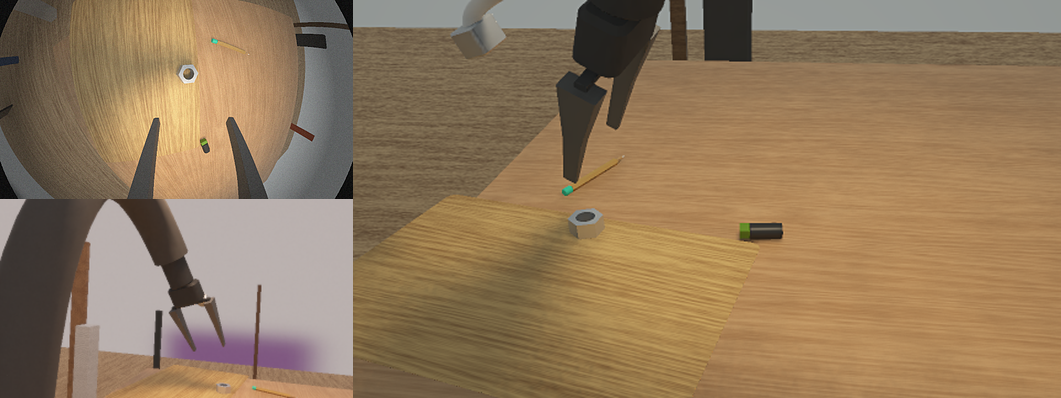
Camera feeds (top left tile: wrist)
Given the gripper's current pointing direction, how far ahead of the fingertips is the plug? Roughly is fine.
45 millimetres
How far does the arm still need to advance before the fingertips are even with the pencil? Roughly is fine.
161 millimetres
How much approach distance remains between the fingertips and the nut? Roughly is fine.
112 millimetres
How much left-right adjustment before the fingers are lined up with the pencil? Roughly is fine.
Right: 88 millimetres
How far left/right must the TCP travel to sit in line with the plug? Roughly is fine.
Right: 49 millimetres
